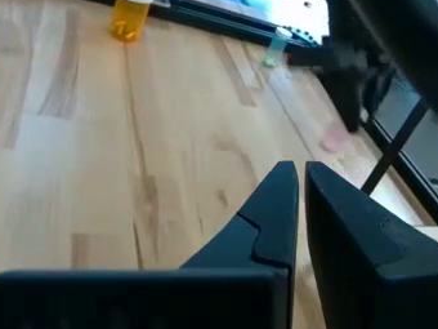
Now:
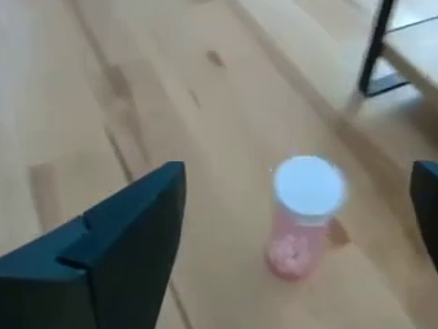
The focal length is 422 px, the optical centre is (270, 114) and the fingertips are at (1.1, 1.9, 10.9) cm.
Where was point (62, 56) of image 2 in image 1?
[116, 155]
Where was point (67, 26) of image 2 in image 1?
[125, 133]
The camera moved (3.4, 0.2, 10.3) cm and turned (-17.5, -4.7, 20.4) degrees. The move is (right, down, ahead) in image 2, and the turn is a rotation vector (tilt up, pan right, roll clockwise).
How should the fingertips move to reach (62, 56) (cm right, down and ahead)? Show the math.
Same point in image 1: (116, 155)
Lens distortion: small
Corrected for the turn = (116, 155) rotated by (17.5, 4.7, -20.4) degrees = (154, 72)
Shift in x = 154 - 62 = 92 px
Pixels from centre = 154 - 270 = -116 px
Depth = (focal length * move right - pixels from centre * move ahead) / shift = (422 * 3.4 - (-116) * 10.3) / 92 = (1434.8 - (-1194.8)) / 92 = 2629.6 / 92 = 28.6 cm
Right of the camera = (x - centre x) * depth / focal length = (62 - 270) * 28.6 / 422 = -14.1 cm
Down from the camera = (y - centre y) * depth / focal length = (56 - 114) * 28.6 / 422 = -3.9 cm
From the fingertips = (right, down, depth) - fingertips = (-14.1, -3.9, 28.6) - (1.1, 1.9, 10.9) = (-15.2, -5.8, 17.7) cm
Would closing now pinch that exact spot? no
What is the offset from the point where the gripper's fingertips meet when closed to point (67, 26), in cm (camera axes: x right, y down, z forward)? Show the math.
Same point in image 1: (125, 133)
Lens distortion: small
Corrected for the turn = (125, 133) rotated by (17.5, 4.7, -20.4) degrees = (153, 49)
Shift in x = 153 - 67 = 86 px
Pixels from centre = 153 - 270 = -117 px
Depth = (focal length * move right - pixels from centre * move ahead) / shift = (422 * 3.4 - (-117) * 10.3) / 86 = (1434.8 - (-1205.1)) / 86 = 2639.9 / 86 = 30.7 cm
Right of the camera ~ -14.9 cm
Down from the camera ~ -6.5 cm
From the fingertips = (right, down, depth) - fingertips = (-14.9, -6.5, 30.7) - (1.1, 1.9, 10.9) = (-16.0, -8.4, 19.8) cm
Would closing now pinch that exact spot? no
